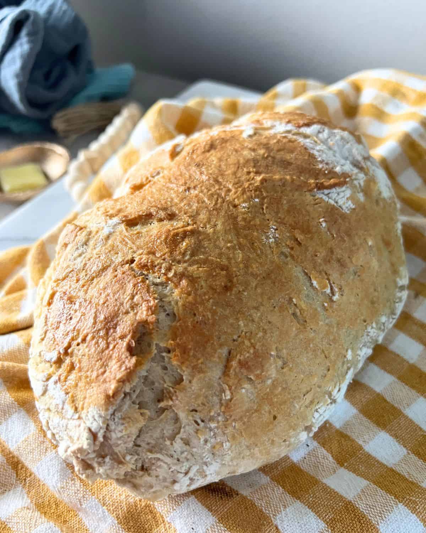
<question>The loaf of bread — depth? [inches]</question>
<answer>The depth is 15.3 in.</answer>
<question>So how far away from us is point (x=146, y=278) in this picture? [inches]</question>
<answer>Roughly 15.5 in.</answer>
<question>is the camera less than 10 in away from point (x=196, y=221)</question>
<answer>no</answer>
<question>How much distance separates the camera from point (x=107, y=219)? [inches]</question>
<answer>Maybe 16.7 in.</answer>
<question>How far is it from the loaf of bread at pixel (x=216, y=304) over to point (x=146, y=278)? [inches]</question>
<answer>That's roughly 1.5 in.</answer>
